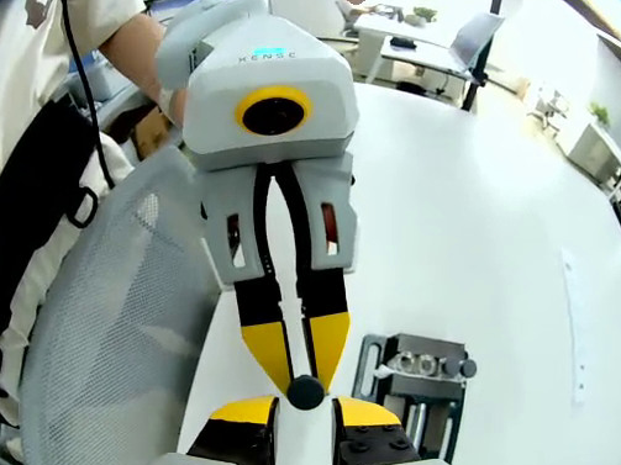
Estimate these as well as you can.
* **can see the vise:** Yep
